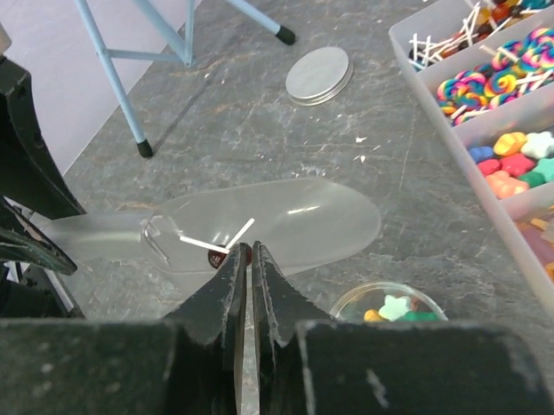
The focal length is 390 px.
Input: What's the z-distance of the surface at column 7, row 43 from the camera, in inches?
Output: I'd say 5.2in.
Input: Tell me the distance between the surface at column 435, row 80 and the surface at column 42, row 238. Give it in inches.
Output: Best guess: 13.3in.
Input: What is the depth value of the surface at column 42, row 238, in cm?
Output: 21.1cm or so.
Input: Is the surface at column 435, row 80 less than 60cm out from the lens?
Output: yep
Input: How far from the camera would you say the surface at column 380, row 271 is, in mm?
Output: Its depth is about 332mm.
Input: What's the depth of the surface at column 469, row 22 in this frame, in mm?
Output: Around 380mm.
